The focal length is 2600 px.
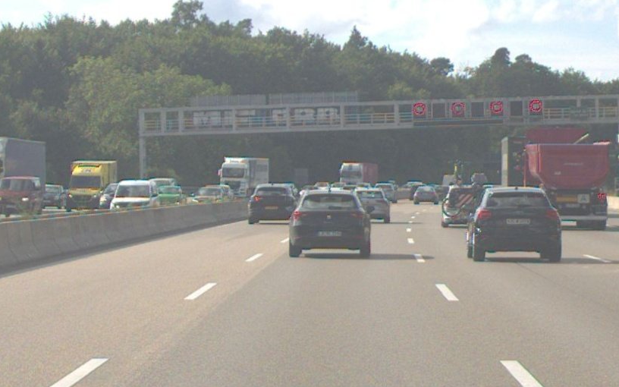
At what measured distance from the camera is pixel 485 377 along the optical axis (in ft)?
66.6

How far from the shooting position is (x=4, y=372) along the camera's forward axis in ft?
68.3

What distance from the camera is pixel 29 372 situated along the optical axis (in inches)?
824

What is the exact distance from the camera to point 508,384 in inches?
773

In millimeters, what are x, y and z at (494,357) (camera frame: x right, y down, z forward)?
(1635, 1433, 22844)

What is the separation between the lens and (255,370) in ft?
69.1

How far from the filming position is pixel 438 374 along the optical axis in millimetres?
20800

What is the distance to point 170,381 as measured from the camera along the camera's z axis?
20.0 metres

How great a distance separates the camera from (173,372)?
68.8ft

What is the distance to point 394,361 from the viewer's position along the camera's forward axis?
73.0 ft
